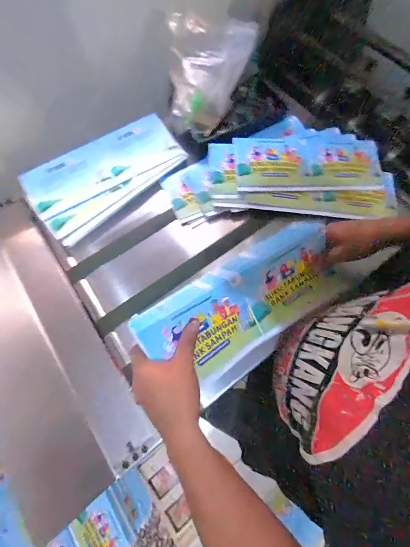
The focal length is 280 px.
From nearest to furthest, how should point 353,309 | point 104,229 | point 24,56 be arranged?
1. point 353,309
2. point 104,229
3. point 24,56

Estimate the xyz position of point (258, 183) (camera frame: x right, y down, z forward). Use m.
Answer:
(0.106, -0.182, 0.551)

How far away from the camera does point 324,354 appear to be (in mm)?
346

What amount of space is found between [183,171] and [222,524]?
1.797 ft

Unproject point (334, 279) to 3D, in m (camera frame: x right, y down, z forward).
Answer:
(0.201, 0.008, 0.444)

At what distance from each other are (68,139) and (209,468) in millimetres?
806

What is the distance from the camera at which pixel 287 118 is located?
0.622 m

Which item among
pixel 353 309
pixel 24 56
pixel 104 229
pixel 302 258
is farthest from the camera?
pixel 24 56

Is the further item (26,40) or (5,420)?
(26,40)

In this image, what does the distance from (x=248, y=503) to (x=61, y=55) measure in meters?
0.886

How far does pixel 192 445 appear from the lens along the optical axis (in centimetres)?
33.5

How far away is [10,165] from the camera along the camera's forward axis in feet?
2.359

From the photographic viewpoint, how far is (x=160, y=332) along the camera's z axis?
36.9cm

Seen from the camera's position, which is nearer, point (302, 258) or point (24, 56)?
point (302, 258)

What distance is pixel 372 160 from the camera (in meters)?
0.593

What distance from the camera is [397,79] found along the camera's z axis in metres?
0.579

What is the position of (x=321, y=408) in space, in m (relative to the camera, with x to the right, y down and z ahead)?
(0.115, 0.132, 0.292)

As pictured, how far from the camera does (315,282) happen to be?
17.40 inches

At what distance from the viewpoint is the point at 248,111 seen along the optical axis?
607mm

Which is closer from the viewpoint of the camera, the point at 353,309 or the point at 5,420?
the point at 353,309

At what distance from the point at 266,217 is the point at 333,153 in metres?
0.206

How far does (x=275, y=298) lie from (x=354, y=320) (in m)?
0.113

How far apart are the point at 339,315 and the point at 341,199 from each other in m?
0.293
